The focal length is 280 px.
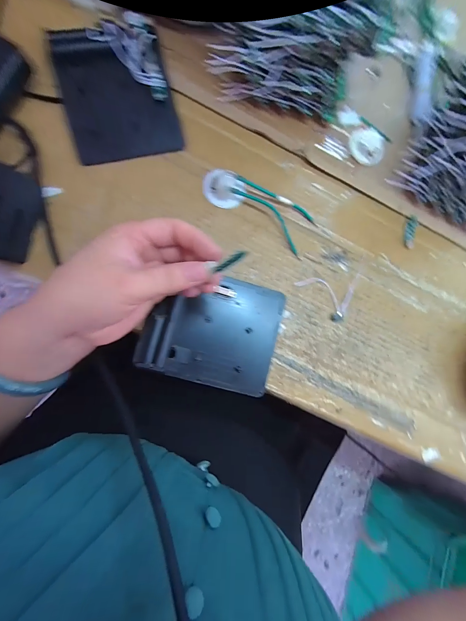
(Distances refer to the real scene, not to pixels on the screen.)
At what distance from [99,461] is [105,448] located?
10 millimetres

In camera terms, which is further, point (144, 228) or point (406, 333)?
point (406, 333)

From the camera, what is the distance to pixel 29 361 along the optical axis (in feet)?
0.606

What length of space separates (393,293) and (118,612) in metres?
0.346

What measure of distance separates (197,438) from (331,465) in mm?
991

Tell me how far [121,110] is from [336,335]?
12.94 inches

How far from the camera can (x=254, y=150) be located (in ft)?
1.025

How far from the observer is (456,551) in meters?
0.737

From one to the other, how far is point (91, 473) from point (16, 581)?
0.171 ft

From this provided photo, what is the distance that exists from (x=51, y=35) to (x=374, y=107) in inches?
13.69

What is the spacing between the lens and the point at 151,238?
0.661ft

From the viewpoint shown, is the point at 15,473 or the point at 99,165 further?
the point at 99,165

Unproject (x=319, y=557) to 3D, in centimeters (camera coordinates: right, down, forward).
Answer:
(31.7, 90.2, 101.3)

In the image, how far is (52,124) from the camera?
0.272 metres

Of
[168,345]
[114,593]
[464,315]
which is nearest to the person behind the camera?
[114,593]

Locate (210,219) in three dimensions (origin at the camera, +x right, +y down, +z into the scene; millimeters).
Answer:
(-24, -96, 294)

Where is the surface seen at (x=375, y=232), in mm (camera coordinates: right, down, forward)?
(167, -92, 326)

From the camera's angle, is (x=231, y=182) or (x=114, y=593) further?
(x=231, y=182)

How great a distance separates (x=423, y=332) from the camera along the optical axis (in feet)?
1.073

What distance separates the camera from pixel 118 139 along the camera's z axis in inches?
11.22

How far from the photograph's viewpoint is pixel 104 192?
0.274 metres

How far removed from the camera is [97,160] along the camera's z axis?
0.279 m

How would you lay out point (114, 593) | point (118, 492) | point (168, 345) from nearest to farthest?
point (114, 593) → point (118, 492) → point (168, 345)
